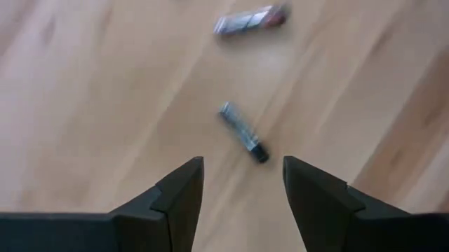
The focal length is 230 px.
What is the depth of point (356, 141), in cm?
15.9
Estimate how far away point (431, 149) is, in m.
0.168
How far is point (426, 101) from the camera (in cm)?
16.3
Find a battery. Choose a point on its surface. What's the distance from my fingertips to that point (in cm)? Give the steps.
Where the fingertips would meet: at (247, 167), depth ≈ 11.0 cm
Battery: at (267, 17), depth ≈ 14.1 cm
Forward = object depth - fingertip depth = 14.1 - 11.0 = 3.1 cm
Right of the fingertips ≈ 1.6 cm
Down from the fingertips ≈ -8.8 cm
Straight-line distance = sqrt(forward^2 + right^2 + down^2) = sqrt(3.1^2 + 1.6^2 + (-8.8)^2) = 9.5 cm
